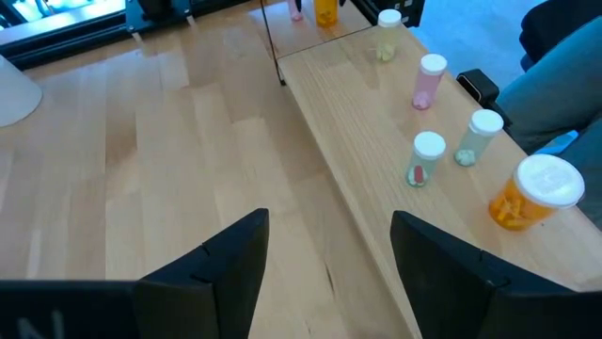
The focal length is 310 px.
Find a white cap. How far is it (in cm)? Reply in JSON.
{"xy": [548, 180], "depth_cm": 23.1}
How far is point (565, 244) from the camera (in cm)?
27.0
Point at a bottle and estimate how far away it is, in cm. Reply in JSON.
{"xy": [485, 125], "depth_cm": 26.9}
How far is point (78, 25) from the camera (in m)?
0.609
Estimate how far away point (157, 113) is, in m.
0.476
